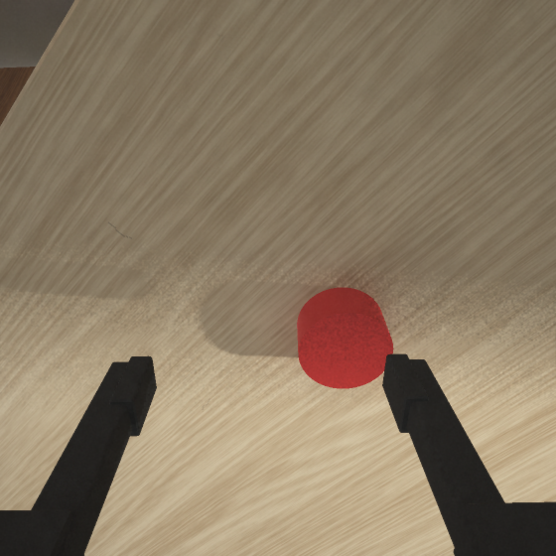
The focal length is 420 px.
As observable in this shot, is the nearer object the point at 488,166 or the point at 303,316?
the point at 488,166

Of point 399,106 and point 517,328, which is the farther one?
point 517,328

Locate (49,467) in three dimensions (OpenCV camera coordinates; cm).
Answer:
(-13.6, 11.3, 25.0)

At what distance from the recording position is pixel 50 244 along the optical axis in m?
0.182

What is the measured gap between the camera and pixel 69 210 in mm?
175

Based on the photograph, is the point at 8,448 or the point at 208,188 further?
the point at 8,448

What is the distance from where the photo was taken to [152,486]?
25.6cm

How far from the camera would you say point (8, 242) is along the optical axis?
0.182 meters

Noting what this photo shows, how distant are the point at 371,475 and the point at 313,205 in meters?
0.170

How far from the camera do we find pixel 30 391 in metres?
0.222

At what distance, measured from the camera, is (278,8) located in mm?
140

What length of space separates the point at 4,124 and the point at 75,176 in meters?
0.030

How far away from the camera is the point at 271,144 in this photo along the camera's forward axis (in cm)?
16.1

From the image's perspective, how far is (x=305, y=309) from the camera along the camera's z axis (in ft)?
0.623

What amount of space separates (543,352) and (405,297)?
7.8cm

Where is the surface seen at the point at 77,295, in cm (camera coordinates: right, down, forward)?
(-9.2, 0.8, 19.4)

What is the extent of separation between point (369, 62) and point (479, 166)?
0.059m

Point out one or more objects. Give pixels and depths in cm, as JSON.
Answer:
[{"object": "cylinder", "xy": [343, 339], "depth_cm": 17.7}]
